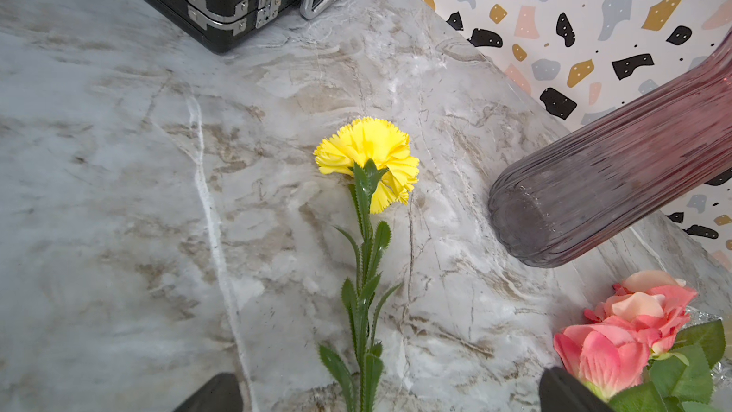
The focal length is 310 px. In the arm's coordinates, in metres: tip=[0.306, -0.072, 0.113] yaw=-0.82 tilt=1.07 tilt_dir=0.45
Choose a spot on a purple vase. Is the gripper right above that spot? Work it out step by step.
Purple vase: at (710, 129)
Where the gripper would land: (300, 392)
Error right in the picture ~ 0.194 m
Error up in the picture ~ 0.131 m
Picture right, in the arm's axes = (cos(yaw), sin(yaw)) = (cos(-0.82), sin(-0.82)) = (0.682, -0.731)
Picture up, in the arm's axes = (-sin(yaw), cos(yaw)) = (0.731, 0.682)
Move = error right * picture right + error up * picture up = 0.194 * (0.682, -0.731) + 0.131 * (0.731, 0.682) = (0.228, -0.052) m
Target = tip + move = (0.306, -0.072) + (0.228, -0.052) = (0.534, -0.124) m
Length of the move = sqrt(0.228**2 + (-0.052)**2) = 0.234 m
Lined up (within 0.02 m)? 0.234 >= 0.02, so no
